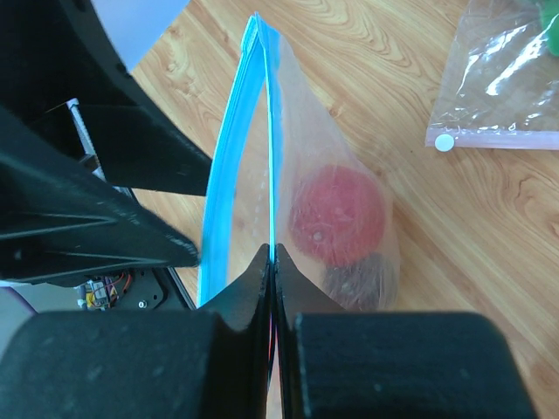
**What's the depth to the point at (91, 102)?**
0.164 metres

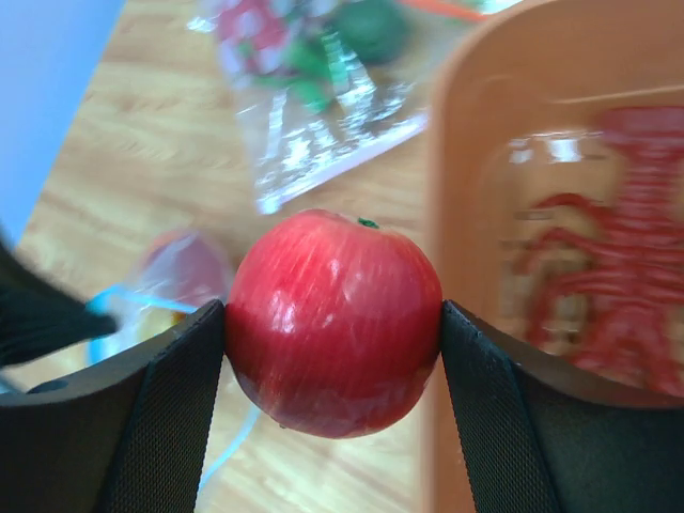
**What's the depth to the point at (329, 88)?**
0.450 metres

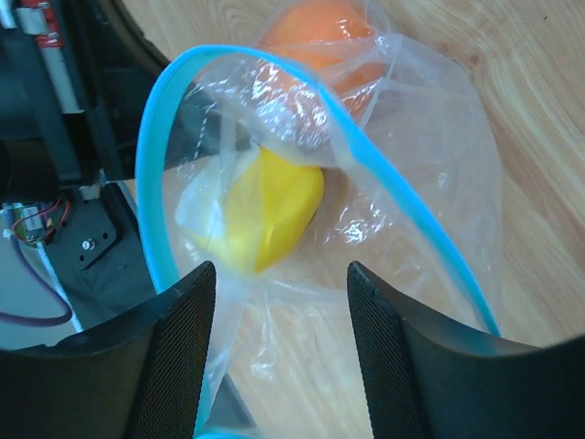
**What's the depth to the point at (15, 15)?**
0.128 metres

